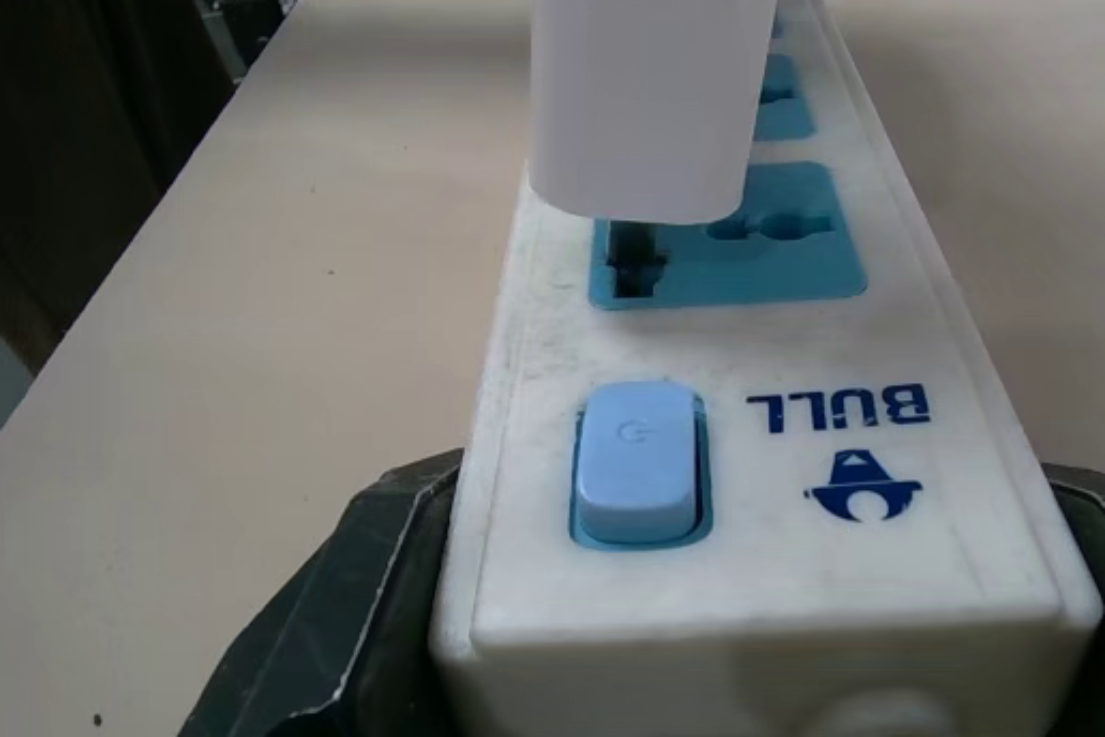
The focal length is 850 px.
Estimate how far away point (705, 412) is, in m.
0.080
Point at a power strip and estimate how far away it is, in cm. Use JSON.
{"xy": [883, 581], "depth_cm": 6.7}
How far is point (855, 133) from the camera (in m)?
0.123
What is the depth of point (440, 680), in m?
0.068
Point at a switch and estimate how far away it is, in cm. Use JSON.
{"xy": [634, 457], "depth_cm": 7.3}
